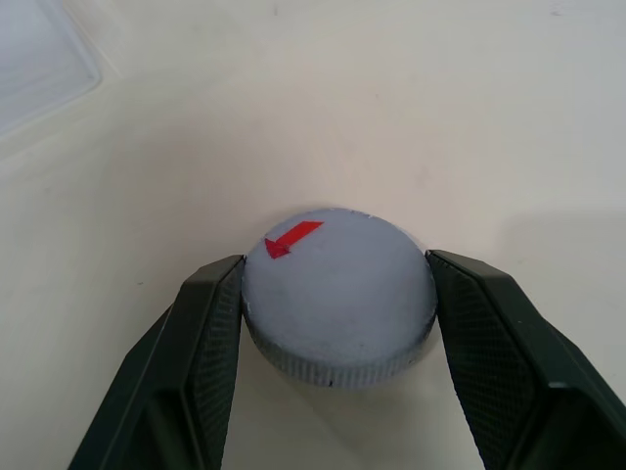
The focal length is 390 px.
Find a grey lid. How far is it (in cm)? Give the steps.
Location: (339, 294)
Edge pixels: (243, 298), (436, 298)
Span in the image = 436 - 243 = 193 px
Physical span ≈ 4.5 cm
Distance = focal length · physical span / span in the image = 390 · 4.5 / 193 = 9.1 cm
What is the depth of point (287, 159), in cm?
14.2
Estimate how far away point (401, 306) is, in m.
0.09
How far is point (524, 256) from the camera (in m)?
0.12
